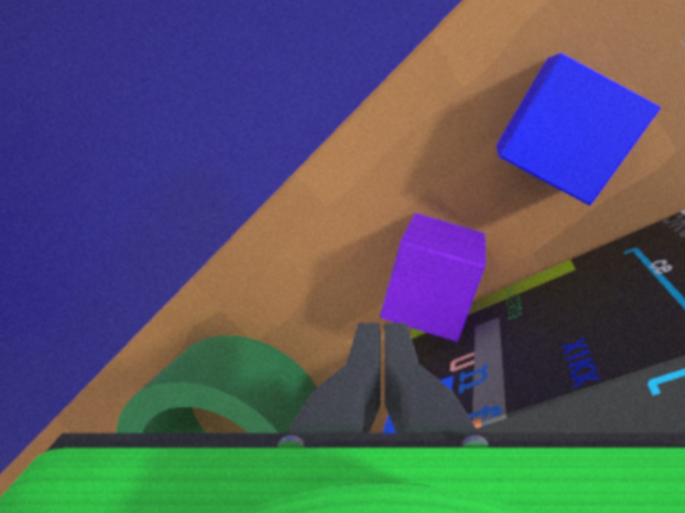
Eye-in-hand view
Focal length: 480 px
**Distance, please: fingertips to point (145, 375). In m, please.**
0.221 m

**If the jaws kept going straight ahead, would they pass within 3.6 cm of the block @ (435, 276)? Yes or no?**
Yes

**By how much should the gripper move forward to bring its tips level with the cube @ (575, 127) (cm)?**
5.1 cm

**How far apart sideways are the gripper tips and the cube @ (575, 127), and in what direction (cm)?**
Right 6.6 cm

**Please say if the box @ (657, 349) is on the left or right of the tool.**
Right

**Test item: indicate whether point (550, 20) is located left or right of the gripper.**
Right

